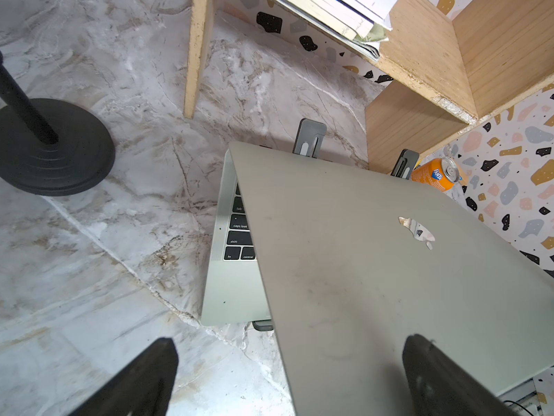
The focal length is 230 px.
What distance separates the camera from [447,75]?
1.025 feet

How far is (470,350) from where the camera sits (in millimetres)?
115

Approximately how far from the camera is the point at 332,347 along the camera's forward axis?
0.094m

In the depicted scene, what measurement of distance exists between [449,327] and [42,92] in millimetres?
475

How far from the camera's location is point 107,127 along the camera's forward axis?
331 millimetres

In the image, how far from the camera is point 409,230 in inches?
7.93

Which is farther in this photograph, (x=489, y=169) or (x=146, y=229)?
(x=489, y=169)

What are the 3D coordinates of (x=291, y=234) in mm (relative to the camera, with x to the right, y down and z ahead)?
(9, 15, 142)

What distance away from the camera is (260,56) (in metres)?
0.481

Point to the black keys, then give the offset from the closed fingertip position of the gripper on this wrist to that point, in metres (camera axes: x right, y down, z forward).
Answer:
(239, 239), offset (-0.046, -0.021, 0.165)

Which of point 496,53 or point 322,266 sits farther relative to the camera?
point 496,53

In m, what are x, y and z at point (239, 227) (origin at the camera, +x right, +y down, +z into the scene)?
(-0.039, 0.020, 0.252)

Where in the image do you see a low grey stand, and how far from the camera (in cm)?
[309, 141], 24.6 cm

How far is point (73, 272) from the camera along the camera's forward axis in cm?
27.0

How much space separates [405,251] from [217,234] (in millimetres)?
178

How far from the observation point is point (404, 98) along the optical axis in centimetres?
44.2

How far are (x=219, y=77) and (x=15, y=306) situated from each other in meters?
0.387

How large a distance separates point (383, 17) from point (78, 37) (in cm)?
40.3
